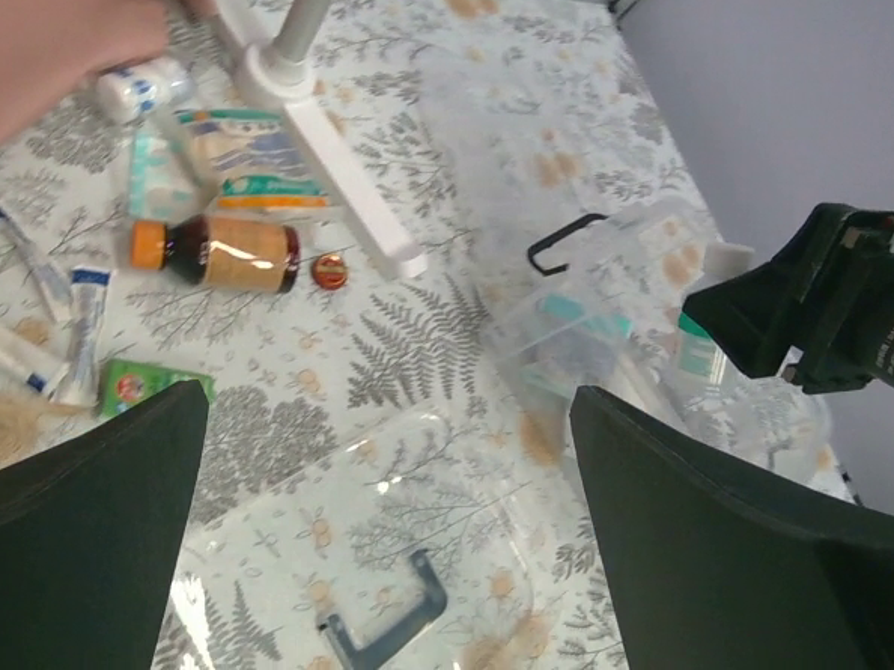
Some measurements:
> how far do the fingers have to go forward to get to the small green carton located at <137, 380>
Approx. 12.2 cm.
> sideways move needed to align with the small green carton?
14.5 cm left, more or less.
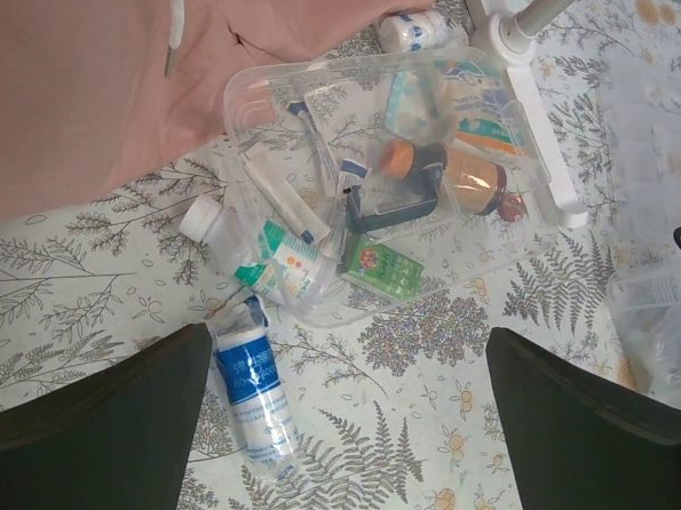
> how far do the fingers have to go forward to get to the brown bottle located at <474, 175>
Approx. 22.3 cm.
> sideways move needed to align with the white bottle located at <211, 226>?
8.9 cm left, more or less.
